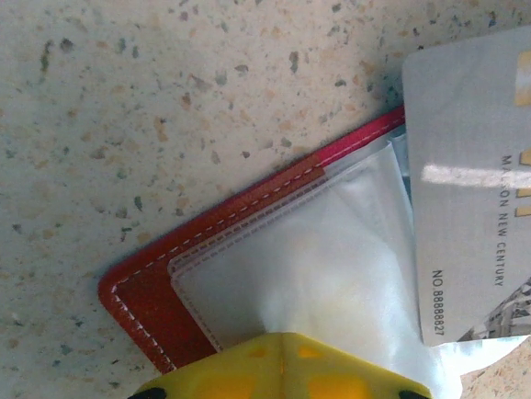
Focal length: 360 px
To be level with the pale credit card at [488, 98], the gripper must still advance 1.5 centimetres.
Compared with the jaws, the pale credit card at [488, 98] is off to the right.
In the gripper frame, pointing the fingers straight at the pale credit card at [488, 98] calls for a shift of 4.5 centimetres to the right and 6.1 centimetres up.
